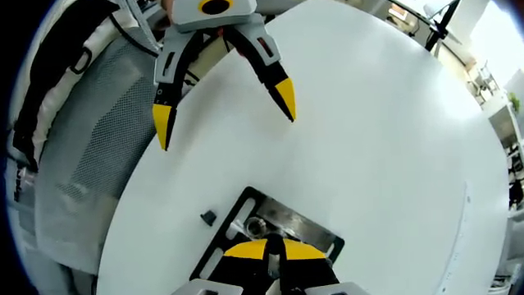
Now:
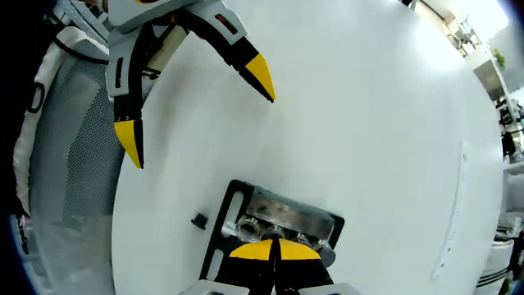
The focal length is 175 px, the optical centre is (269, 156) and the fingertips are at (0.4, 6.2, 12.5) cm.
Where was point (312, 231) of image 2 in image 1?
[314, 241]
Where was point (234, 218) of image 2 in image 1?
[244, 218]
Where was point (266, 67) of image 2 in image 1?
[293, 91]
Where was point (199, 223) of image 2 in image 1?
[208, 219]
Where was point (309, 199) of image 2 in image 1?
[314, 215]
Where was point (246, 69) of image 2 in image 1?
[275, 89]
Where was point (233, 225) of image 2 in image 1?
[241, 224]
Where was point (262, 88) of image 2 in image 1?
[286, 108]
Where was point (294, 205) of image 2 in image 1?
[301, 216]
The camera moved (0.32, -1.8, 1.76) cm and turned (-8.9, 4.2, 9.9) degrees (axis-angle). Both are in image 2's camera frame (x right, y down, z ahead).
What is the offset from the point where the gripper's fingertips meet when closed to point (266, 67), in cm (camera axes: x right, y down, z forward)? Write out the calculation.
In image 1: (293, 91)
Lens distortion: too large to triangulate
Estimated depth ≈ 15.2 cm
Right of the camera ≈ -0.3 cm
Down from the camera ≈ -8.5 cm
Offset = (right, down, depth) − fingertips = (-0.3, -8.5, 15.2) − (0.4, 6.2, 12.5) = (-0.7, -14.7, 2.7) cm
Would the fingertips close on that exact spot? no
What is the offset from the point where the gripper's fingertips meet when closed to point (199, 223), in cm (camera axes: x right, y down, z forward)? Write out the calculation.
In image 1: (208, 219)
Lens distortion: noticeable, but triangulation still works here
Corrected for the turn = (208, 219) rotated by (8.9, -4.2, -9.9) degrees = (206, 201)
Parallax in y = 201 − 223 = -22 px
Pixels from centre = 201 − 156 = 45 px
Depth = (focal length × move down − pixels from centre × move ahead) / parallax = (175 × (-1.8) − 45 × 1.76) / (-22) = (-315 − 79.2) / (-22) = -394.2 / (-22) = 17.9 cm
Right of the camera ≈ -8.1 cm
Down from the camera ≈ 7.7 cm
Offset = (right, down, depth) − fingertips = (-8.1, 7.7, 17.9) − (0.4, 6.2, 12.5) = (-8.5, 1.5, 5.4) cm
Would the fingertips close on that exact spot? no
